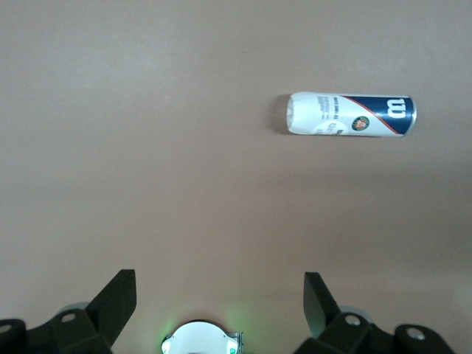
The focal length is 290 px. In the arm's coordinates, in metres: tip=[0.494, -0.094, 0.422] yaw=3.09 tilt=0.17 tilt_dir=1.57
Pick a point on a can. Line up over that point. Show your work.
Can: at (315, 113)
Where the gripper would land: (231, 156)
Offset right in the image ≈ 0.146 m
Offset up in the image ≈ 0.085 m
Image right, in the arm's axes = (cos(yaw), sin(yaw)) = (cos(3.09), sin(3.09)) = (-0.999, 0.052)
Image up, in the arm's axes = (-sin(yaw), cos(yaw)) = (-0.052, -0.999)
Move = offset right × image right + offset up × image up = 0.146 × (-0.999, 0.052) + 0.085 × (-0.052, -0.999) = (-0.150, -0.077) m
Goal = tip + move = (0.494, -0.094) + (-0.150, -0.077) = (0.344, -0.171) m
Length of the move = √((-0.150)² + (-0.077)²) = 0.169 m
Lined up to begin with (within 0.02 m)? 0.169 ≥ 0.02, so no
